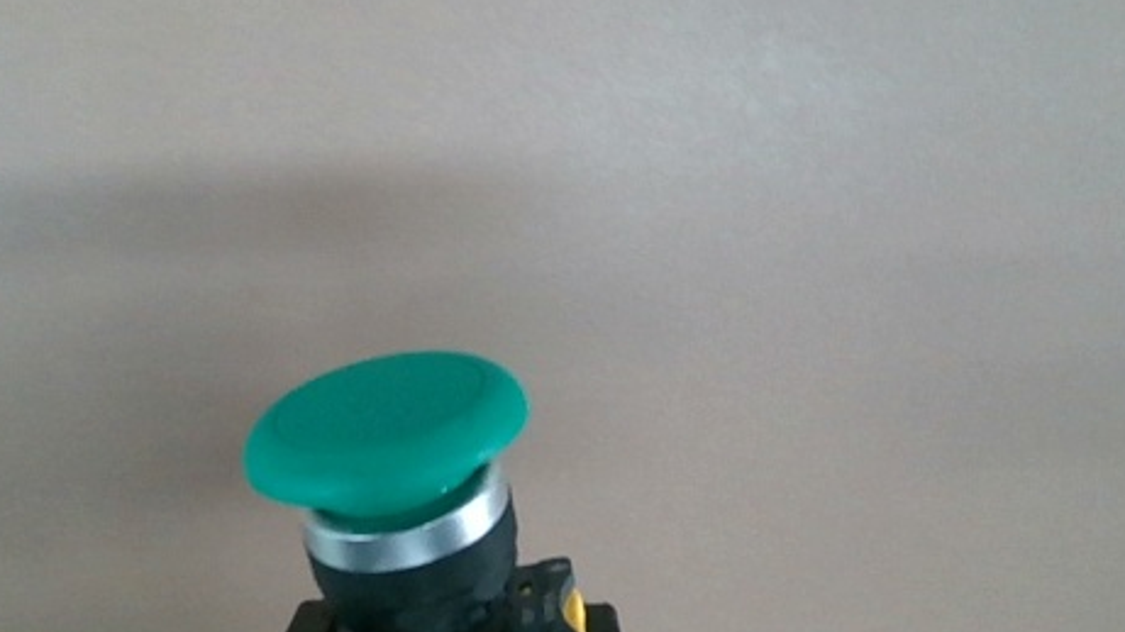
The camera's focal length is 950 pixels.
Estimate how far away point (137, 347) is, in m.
0.36
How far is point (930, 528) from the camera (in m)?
0.38
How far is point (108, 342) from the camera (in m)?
0.36
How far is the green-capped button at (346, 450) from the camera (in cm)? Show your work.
Physical size ≈ 3.8 cm
Edge pixels: (252, 482), (521, 393)
Size in the image = √((521 - 252)² + (482 - 393)²) = 283 px
Depth = focal length × physical size / size in the image = 950 × 3.8 / 283 = 12.8 cm
